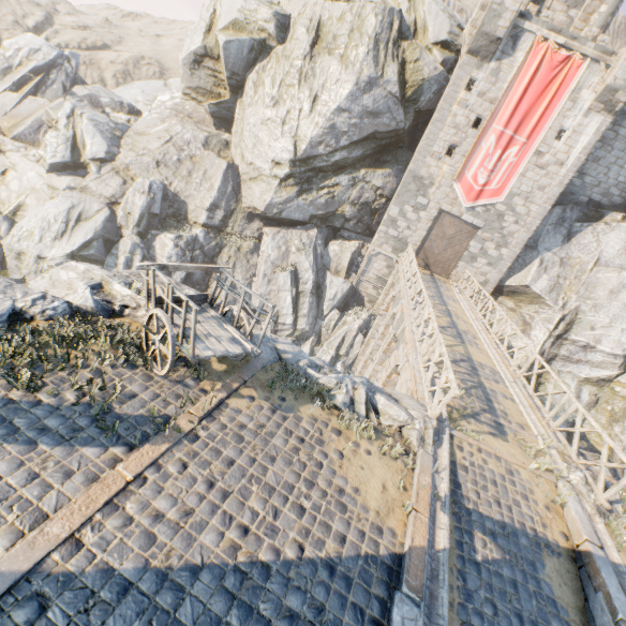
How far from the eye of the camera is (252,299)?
24.9 meters

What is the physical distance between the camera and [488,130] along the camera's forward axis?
2107cm

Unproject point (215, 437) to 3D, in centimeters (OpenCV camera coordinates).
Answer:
(-160, 206, 556)

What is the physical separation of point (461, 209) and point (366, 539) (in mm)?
22465

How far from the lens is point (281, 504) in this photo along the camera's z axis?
16.4 feet

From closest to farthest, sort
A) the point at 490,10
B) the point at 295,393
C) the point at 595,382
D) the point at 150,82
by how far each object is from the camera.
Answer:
the point at 295,393 → the point at 490,10 → the point at 595,382 → the point at 150,82

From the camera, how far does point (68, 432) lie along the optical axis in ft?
15.4

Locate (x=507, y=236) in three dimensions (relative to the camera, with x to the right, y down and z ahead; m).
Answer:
(12.81, -5.01, 22.97)

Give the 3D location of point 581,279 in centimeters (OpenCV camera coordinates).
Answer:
(1752, -216, 2271)

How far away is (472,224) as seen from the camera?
2332 centimetres

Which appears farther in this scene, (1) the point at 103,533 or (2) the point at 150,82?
(2) the point at 150,82

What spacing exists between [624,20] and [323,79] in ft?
297

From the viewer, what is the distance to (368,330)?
2523cm

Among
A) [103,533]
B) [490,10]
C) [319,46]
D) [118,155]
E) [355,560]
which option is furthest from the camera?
[118,155]

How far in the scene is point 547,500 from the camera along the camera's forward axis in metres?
7.67

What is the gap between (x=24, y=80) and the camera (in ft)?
85.5

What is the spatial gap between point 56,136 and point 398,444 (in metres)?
29.7

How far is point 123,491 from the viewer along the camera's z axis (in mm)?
4303

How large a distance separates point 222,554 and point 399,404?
5294 mm

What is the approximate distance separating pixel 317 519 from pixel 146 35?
72.3 metres

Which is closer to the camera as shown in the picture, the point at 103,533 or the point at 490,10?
the point at 103,533

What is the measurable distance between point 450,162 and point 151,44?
52.2m

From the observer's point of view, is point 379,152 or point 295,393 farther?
point 379,152
